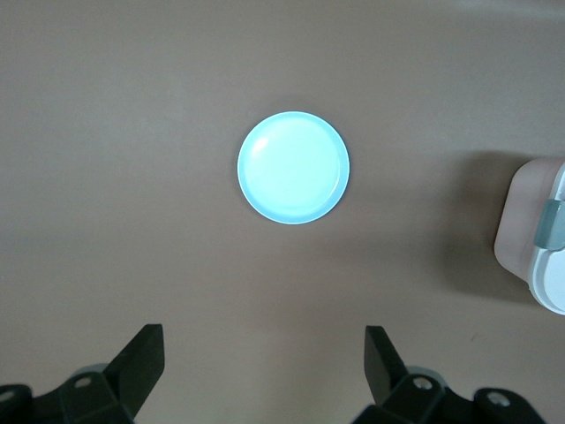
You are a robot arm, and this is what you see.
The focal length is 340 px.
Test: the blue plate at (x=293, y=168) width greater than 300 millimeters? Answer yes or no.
No.
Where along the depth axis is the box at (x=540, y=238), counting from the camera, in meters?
0.447 meters.
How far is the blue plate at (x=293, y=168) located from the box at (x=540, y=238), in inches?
14.4 inches.
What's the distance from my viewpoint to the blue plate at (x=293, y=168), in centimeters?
57.9 centimeters.
